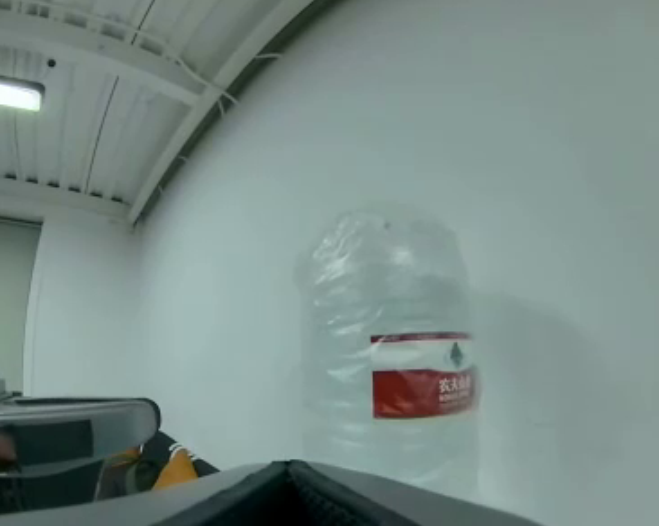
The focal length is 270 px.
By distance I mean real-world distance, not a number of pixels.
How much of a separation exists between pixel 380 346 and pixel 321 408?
0.413ft

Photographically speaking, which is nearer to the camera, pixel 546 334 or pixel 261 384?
pixel 546 334

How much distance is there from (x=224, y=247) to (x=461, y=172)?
993mm

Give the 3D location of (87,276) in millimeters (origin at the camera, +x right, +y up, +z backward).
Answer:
(-2347, -15, -2083)

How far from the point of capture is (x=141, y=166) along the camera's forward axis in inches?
84.90

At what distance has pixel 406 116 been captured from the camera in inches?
28.54

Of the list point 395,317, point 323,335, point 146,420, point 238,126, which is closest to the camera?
point 146,420

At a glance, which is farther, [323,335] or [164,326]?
[164,326]

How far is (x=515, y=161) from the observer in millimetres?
518

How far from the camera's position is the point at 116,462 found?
973mm

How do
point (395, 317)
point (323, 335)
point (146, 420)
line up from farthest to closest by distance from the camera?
point (323, 335)
point (395, 317)
point (146, 420)

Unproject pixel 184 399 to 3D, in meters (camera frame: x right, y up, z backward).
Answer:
(-0.767, -0.698, -1.186)

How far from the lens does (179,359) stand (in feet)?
4.31

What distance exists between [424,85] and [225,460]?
1452 millimetres

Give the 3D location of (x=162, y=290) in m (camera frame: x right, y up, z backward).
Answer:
(-1.165, -0.157, -1.699)

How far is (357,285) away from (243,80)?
1751mm

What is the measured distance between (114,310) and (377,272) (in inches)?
111.04

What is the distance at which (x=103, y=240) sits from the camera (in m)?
2.34

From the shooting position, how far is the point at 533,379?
0.39 metres

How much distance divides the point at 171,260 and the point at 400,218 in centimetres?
175.2

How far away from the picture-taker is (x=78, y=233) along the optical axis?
2.17 metres

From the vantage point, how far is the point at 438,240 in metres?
0.37

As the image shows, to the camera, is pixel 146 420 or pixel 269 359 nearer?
pixel 146 420
